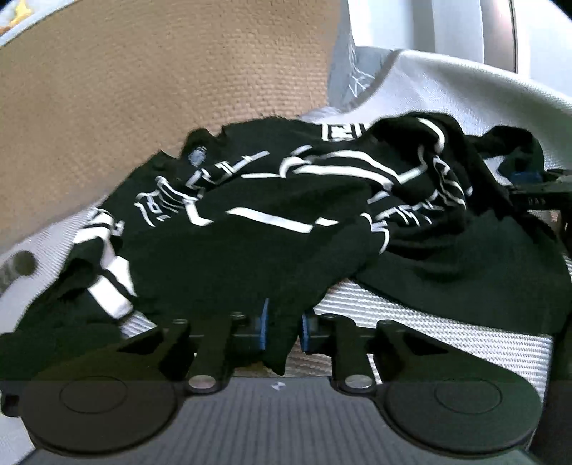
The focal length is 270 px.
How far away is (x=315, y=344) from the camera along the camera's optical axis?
0.318 feet

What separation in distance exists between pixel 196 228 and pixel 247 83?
37.1 centimetres

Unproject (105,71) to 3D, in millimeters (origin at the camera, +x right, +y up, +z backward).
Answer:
(-307, 292, -312)

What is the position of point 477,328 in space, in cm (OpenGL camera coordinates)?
(12.0, -5.4, -12.8)

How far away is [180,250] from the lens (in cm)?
19.9

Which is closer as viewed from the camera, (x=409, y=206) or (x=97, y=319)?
(x=97, y=319)

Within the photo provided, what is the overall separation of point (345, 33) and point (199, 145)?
1.525 ft

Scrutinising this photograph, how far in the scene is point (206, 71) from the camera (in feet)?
1.312

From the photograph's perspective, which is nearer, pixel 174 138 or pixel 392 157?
pixel 392 157

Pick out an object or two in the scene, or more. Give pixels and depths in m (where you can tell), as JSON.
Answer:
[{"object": "black shirt", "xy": [272, 229]}, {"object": "tan woven headboard", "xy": [172, 89], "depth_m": 0.385}]

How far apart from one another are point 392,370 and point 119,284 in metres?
0.202

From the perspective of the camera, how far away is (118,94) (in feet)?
1.125

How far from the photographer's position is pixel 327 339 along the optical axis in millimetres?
96

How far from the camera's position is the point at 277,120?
43.6 cm

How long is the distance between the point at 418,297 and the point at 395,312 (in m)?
0.018

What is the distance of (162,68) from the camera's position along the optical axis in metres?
0.362

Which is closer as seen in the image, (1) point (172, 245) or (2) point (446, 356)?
(2) point (446, 356)

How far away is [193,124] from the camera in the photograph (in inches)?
16.71
